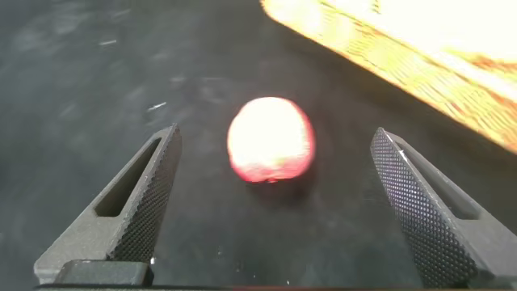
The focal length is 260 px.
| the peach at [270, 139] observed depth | 19.2 centimeters. |
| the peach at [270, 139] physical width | 7.1 centimeters. |
